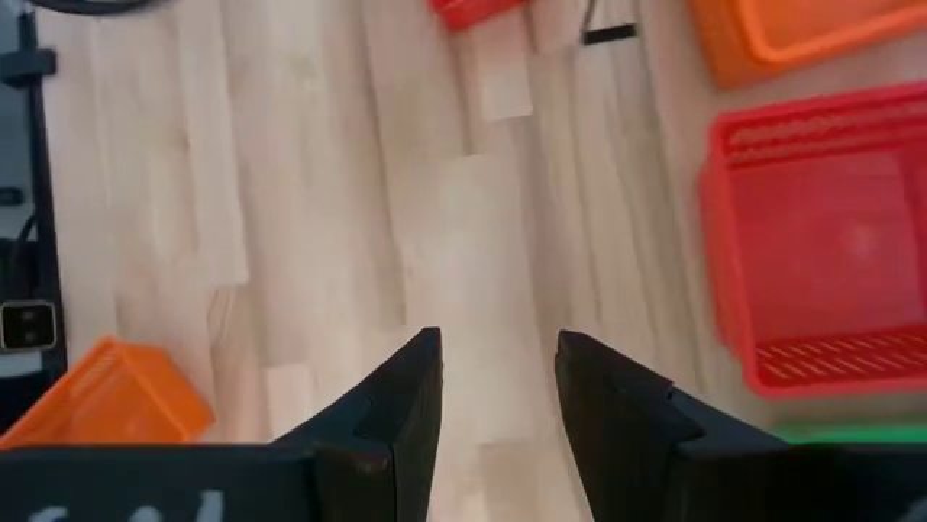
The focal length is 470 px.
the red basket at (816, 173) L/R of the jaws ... right
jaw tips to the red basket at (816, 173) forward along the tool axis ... 0.149 m
